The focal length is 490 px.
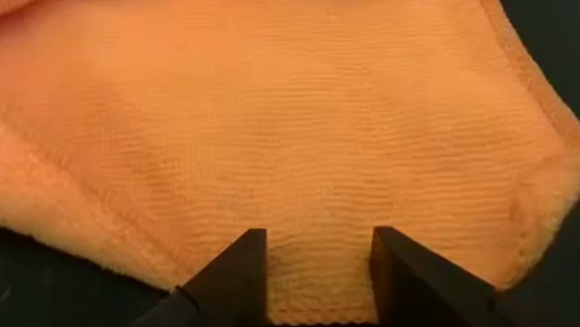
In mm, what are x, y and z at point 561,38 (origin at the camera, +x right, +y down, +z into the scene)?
(76, -35, 139)

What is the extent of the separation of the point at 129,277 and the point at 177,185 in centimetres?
2.3

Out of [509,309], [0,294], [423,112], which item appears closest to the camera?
[509,309]

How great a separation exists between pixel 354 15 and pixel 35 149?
0.091 meters

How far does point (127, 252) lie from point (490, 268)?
0.255 ft

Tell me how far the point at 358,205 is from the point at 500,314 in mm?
49

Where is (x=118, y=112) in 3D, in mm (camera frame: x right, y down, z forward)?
(-43, -13, 120)

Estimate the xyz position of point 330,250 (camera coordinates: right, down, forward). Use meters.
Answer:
(0.009, 0.019, 0.108)

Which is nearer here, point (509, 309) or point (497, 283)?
point (509, 309)

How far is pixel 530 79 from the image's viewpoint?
5.08 inches

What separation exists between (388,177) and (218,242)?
4.3cm

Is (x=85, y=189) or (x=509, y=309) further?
(x=85, y=189)

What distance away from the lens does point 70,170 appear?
0.110 metres

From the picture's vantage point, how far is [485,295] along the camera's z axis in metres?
0.073

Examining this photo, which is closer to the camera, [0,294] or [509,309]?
[509,309]

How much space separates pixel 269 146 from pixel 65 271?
0.054 m

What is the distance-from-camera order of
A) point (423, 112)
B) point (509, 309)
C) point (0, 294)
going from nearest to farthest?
point (509, 309)
point (0, 294)
point (423, 112)

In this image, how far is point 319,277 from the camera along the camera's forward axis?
0.346 ft

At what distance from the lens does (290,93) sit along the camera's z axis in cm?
12.6

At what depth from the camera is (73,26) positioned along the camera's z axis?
13.1 centimetres

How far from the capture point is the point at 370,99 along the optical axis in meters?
0.126

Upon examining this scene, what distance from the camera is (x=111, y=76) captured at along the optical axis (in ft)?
0.409

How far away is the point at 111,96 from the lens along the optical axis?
12.2 cm
